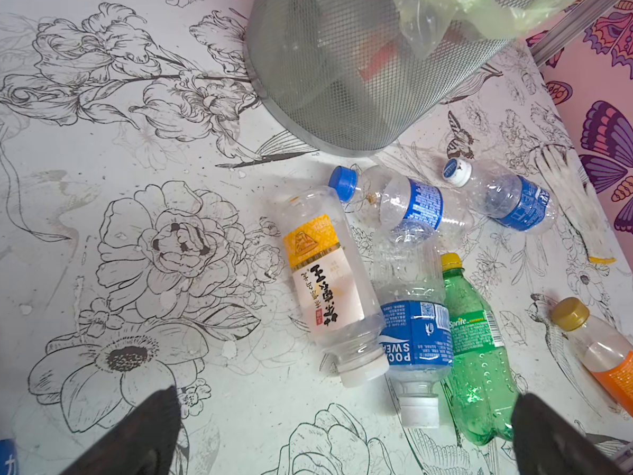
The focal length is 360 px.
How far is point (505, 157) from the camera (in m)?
0.576
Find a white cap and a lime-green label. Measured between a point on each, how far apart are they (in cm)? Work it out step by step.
White cap: pixel (419, 408), depth ≈ 27.7 cm
Lime-green label: pixel (475, 328), depth ≈ 32.2 cm
Gap across the image ≈ 7.5 cm
Depth gap = 32.2 - 27.7 = 4.5 cm
Distance = √(gap across the image² + depth gap²) = √(7.5² + 4.5²) = 8.7 cm
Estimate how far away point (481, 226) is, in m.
0.476
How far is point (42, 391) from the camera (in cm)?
21.1
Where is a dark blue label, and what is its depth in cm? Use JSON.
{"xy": [415, 337], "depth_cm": 28.6}
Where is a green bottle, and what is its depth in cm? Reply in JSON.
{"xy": [478, 385], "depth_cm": 31.1}
